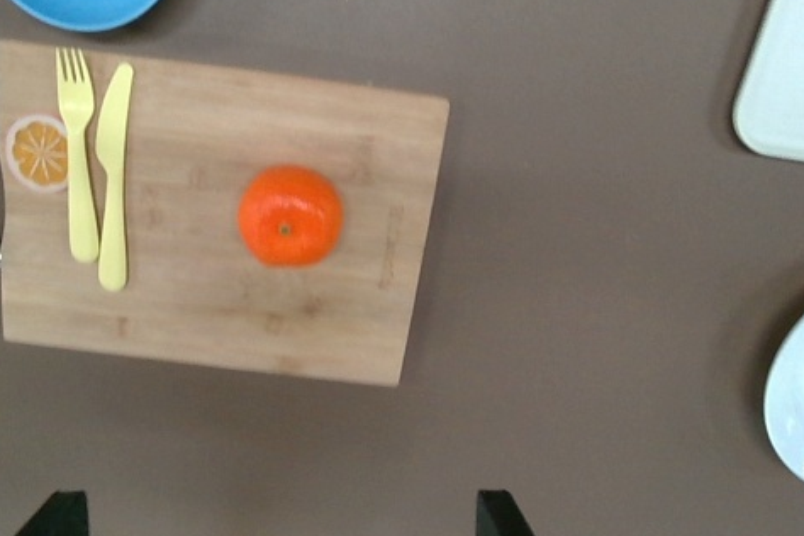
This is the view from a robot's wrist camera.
Need depth of the orange at x=292, y=207 from the camera. Say it as you would aloud.
=> Eighteen inches
How wide do my fingers need to spread to hold the orange at x=292, y=207? Say it as you would aloud.
=> Three inches
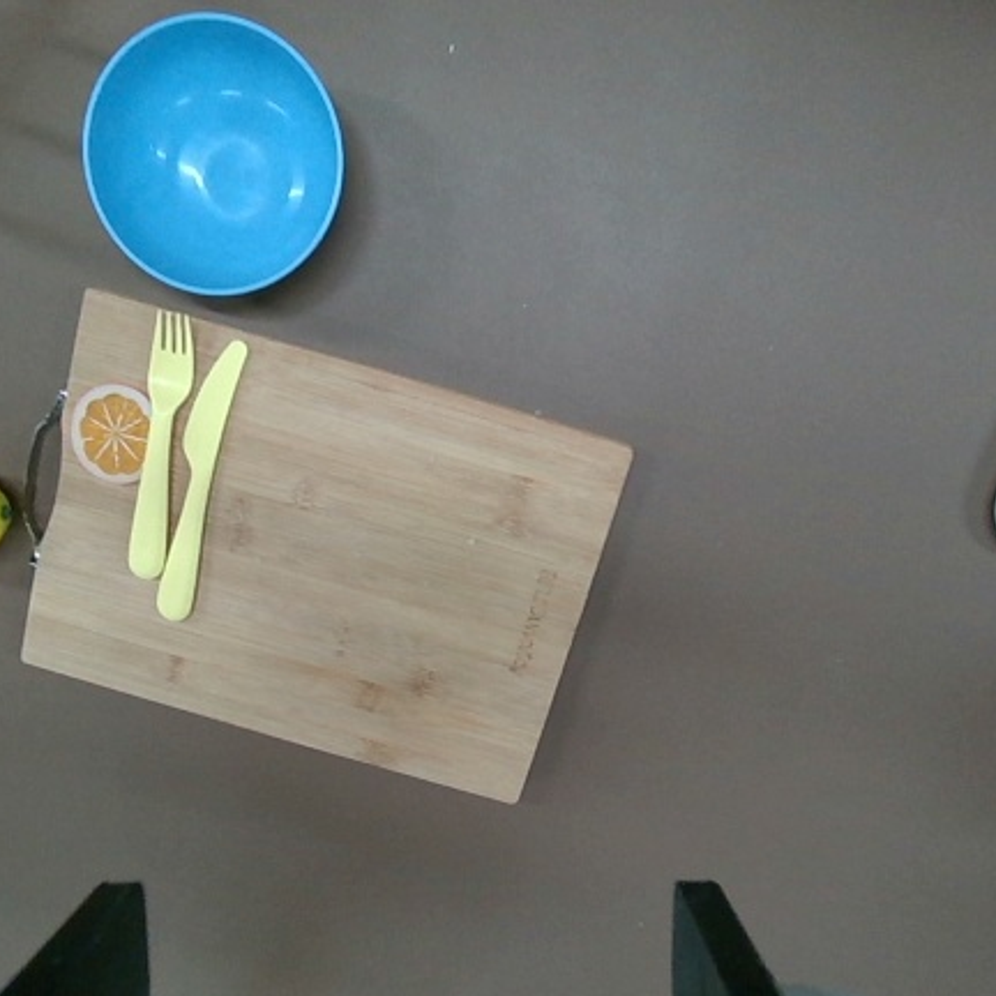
Need depth of the orange at x=109, y=420 from the camera. Say it as you would aloud.
=> Twenty-one inches
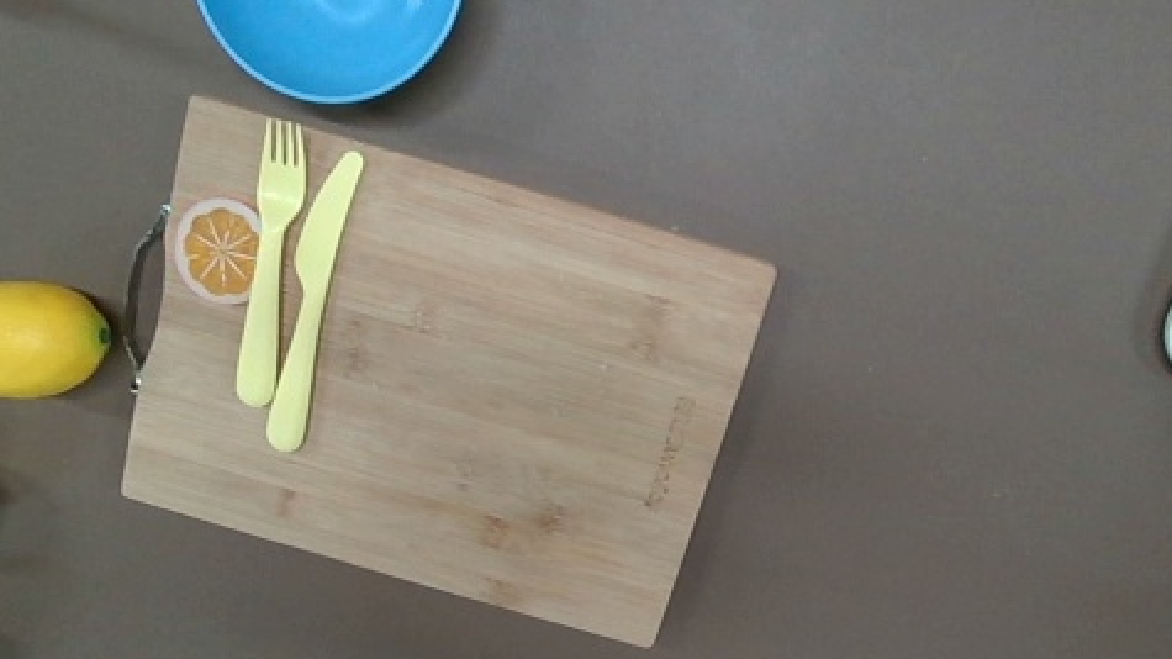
Need depth of the orange at x=215, y=238 from the camera. Say it as you would aloud.
=> Twenty-one inches
